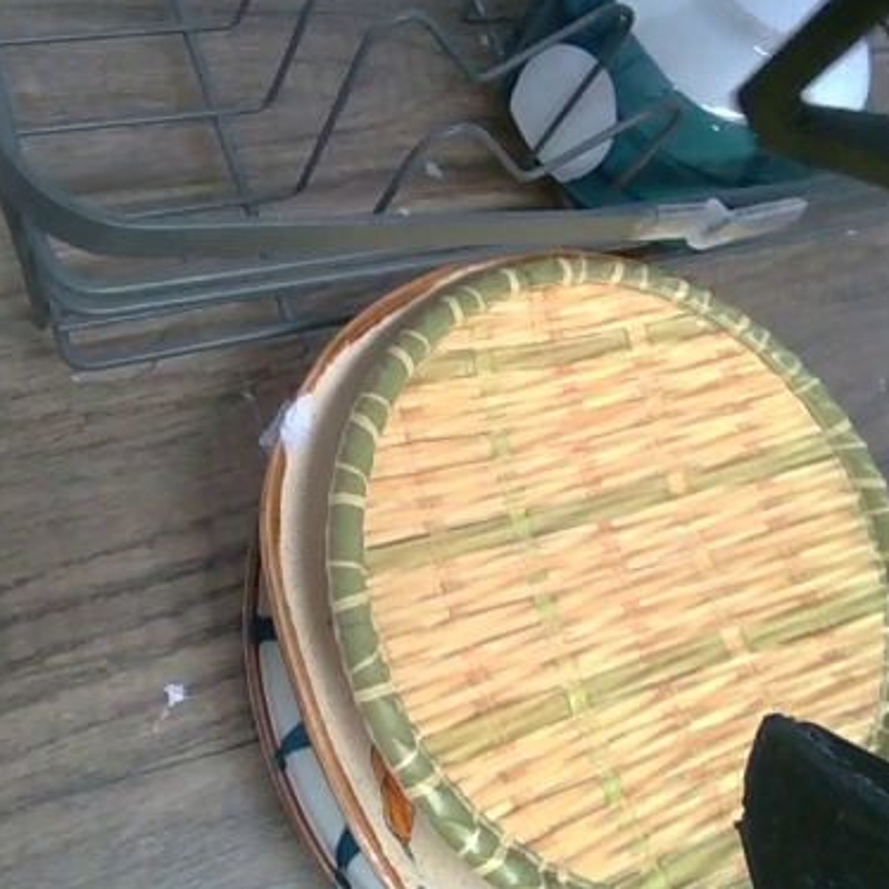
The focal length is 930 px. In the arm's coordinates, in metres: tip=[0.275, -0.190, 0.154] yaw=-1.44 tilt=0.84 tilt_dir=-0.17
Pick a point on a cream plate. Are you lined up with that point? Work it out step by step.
Cream plate: at (300, 557)
Going straight down, the gripper lands at: (126, 789)
Offset right in the image ~ 0.032 m
Offset up in the image ~ 0.050 m
Image right, in the arm's axes = (cos(yaw), sin(yaw)) = (cos(-1.44), sin(-1.44)) = (0.130, -0.991)
Image up, in the arm's axes = (-sin(yaw), cos(yaw)) = (0.991, 0.130)
Move = offset right * image right + offset up * image up = 0.032 * (0.130, -0.991) + 0.050 * (0.991, 0.130) = (0.054, -0.025) m
Target = tip + move = (0.275, -0.190) + (0.054, -0.025) = (0.329, -0.215) m
Distance to move = sqrt(0.054**2 + (-0.025)**2) = 0.060 m
Lined up (within 0.02 m)? 0.060 >= 0.02, so no
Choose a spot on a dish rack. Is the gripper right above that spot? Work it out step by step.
Dish rack: at (248, 238)
Going straight down, the gripper lands at: (126, 789)
Offset right in the image ~ 0.000 m
Offset up in the image ~ 0.086 m
Image right, in the arm's axes = (cos(yaw), sin(yaw)) = (cos(-1.44), sin(-1.44)) = (0.130, -0.991)
Image up, in the arm's axes = (-sin(yaw), cos(yaw)) = (0.991, 0.130)
Move = offset right * image right + offset up * image up = 0.000 * (0.130, -0.991) + 0.086 * (0.991, 0.130) = (0.085, 0.011) m
Target = tip + move = (0.275, -0.190) + (0.085, 0.011) = (0.360, -0.179) m
Distance to move = sqrt(0.085**2 + 0.011**2) = 0.086 m
Lined up (within 0.02 m)? 0.086 >= 0.02, so no
